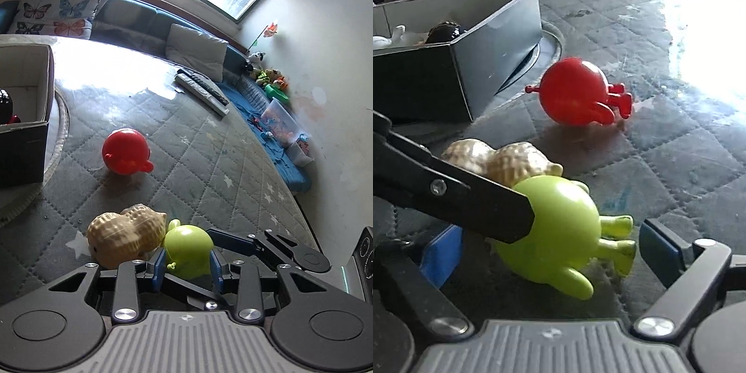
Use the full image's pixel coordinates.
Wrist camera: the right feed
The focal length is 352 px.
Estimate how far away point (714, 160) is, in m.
0.209
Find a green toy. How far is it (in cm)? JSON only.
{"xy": [561, 218], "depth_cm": 12.9}
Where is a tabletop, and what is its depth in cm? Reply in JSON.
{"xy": [740, 166], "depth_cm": 20.1}
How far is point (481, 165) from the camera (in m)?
0.184
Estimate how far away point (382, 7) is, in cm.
44.9
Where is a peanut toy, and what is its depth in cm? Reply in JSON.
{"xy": [505, 161], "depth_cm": 18.1}
